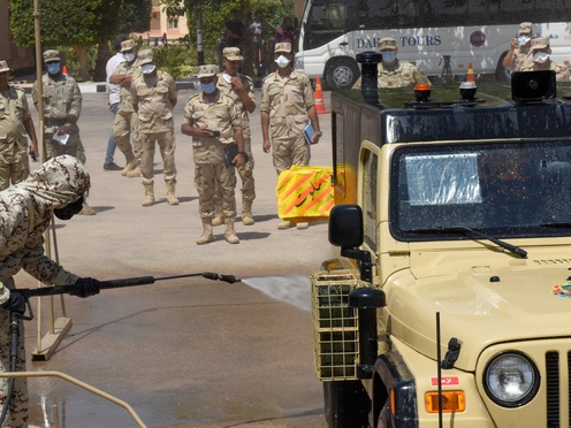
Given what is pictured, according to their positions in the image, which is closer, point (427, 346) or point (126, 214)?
point (427, 346)

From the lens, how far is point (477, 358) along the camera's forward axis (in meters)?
5.30

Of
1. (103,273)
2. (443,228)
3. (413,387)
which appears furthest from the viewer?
(103,273)

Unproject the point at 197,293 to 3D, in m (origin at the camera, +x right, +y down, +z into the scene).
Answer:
(-0.77, 0.70, 12.30)

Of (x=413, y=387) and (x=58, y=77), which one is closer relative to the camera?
(x=413, y=387)

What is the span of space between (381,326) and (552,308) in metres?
1.13

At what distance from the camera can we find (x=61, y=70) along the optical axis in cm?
1738

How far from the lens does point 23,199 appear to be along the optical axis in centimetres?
721

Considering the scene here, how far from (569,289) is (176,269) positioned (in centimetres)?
782

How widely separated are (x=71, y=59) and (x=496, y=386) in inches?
1604

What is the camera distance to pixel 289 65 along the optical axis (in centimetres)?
1734

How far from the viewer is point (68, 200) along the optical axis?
729 centimetres

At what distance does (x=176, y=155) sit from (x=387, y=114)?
1714cm

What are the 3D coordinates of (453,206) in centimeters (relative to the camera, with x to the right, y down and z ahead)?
(76, -3, 647)

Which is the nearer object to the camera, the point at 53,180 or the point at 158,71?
the point at 53,180

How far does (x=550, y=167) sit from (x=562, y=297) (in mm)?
1002

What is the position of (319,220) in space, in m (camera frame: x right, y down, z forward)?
(0.27, 0.05, 11.31)

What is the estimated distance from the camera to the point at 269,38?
131ft

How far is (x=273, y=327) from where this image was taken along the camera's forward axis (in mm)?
10921

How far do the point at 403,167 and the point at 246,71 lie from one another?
33184mm

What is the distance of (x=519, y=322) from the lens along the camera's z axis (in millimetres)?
5377

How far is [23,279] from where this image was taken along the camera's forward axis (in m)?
12.9

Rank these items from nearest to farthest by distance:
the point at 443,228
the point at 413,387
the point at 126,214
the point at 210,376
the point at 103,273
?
the point at 413,387, the point at 443,228, the point at 210,376, the point at 103,273, the point at 126,214
